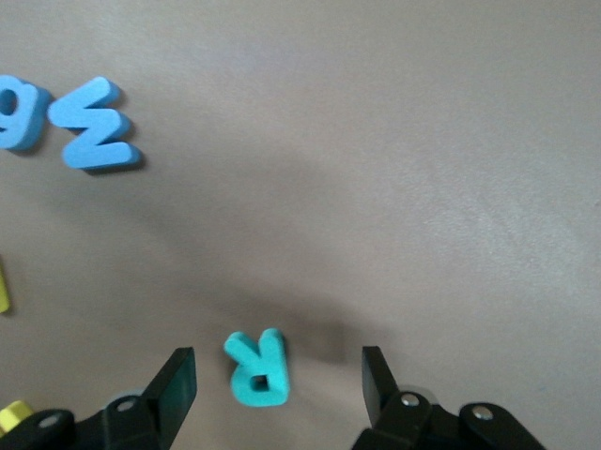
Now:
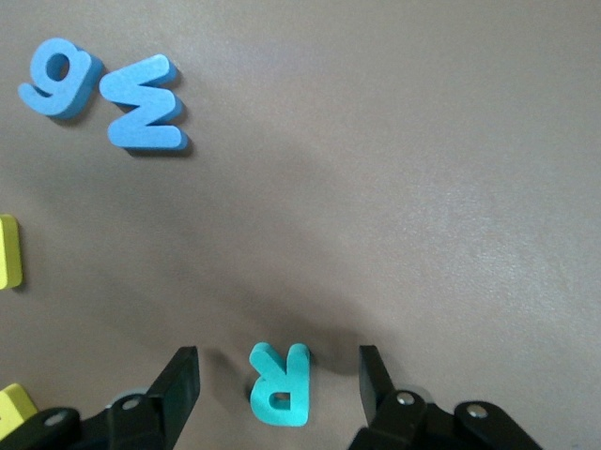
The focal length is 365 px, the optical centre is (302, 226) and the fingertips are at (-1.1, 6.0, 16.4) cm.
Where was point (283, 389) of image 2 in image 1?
[260, 372]
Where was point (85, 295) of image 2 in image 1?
[69, 310]
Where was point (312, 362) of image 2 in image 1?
[286, 344]
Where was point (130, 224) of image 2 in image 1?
[100, 239]
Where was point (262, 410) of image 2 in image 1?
[242, 394]
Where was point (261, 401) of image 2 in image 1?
[241, 386]
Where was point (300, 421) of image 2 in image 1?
[280, 400]
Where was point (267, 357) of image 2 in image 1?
[241, 344]
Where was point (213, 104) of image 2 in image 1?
[159, 116]
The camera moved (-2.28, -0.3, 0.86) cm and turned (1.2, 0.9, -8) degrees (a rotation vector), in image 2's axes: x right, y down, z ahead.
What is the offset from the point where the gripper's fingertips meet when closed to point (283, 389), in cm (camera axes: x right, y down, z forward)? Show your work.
Match in image 1: (260, 372)
Lens distortion: small
Without the rotation = (260, 372) rotated by (-1.2, -0.9, 8) degrees = (233, 374)
Disparity in x = 233 - 283 = -50 px
Pixels from centre = 233 - 302 = -69 px
Depth = (focal length * move right - pixels from centre * move ahead) / disparity = (365 * (-2.28) - (-69) * 0.86) / (-50) = (-832.2 - (-59.34)) / (-50) = -772.86 / (-50) = 15.5 cm
Right of the camera = (x - centre x) * depth / focal length = (283 - 302) * 15.5 / 365 = -0.8 cm
Down from the camera = (y - centre y) * depth / focal length = (389 - 226) * 15.5 / 365 = 6.9 cm
Offset = (right, down, depth) - fingertips = (-0.8, 6.9, 15.5) - (-1.1, 6.0, 16.4) = (0.3, 0.9, -0.9) cm
Would the fingertips close on that exact spot? yes
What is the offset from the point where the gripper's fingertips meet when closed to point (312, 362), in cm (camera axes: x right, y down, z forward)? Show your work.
Match in image 1: (286, 344)
Lens distortion: small
Without the rotation = (286, 344) rotated by (-1.2, -0.9, 8) degrees = (263, 349)
Disparity in x = 263 - 312 = -49 px
Pixels from centre = 263 - 302 = -39 px
Depth = (focal length * move right - pixels from centre * move ahead) / disparity = (365 * (-2.28) - (-39) * 0.86) / (-49) = (-832.2 - (-33.54)) / (-49) = -798.66 / (-49) = 16.3 cm
Right of the camera = (x - centre x) * depth / focal length = (312 - 302) * 16.3 / 365 = 0.4 cm
Down from the camera = (y - centre y) * depth / focal length = (362 - 226) * 16.3 / 365 = 6.1 cm
Offset = (right, down, depth) - fingertips = (0.4, 6.1, 16.3) - (-1.1, 6.0, 16.4) = (1.5, 0.1, -0.1) cm
Would the fingertips close on that exact spot? yes
